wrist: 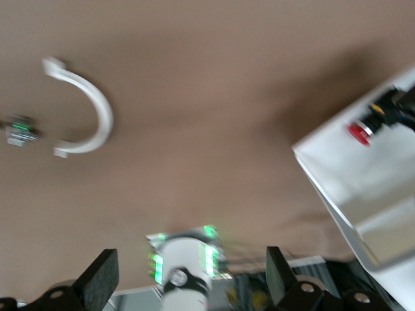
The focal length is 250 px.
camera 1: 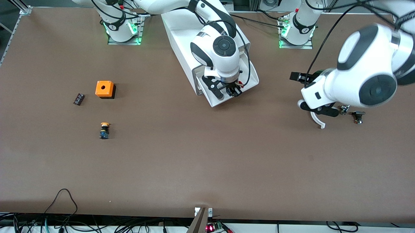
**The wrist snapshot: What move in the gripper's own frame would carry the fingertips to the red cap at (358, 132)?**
Right 22.4 centimetres, then up 8.1 centimetres, then forward 20.3 centimetres.

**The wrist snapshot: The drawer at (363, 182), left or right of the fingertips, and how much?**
Right 27.0 centimetres.

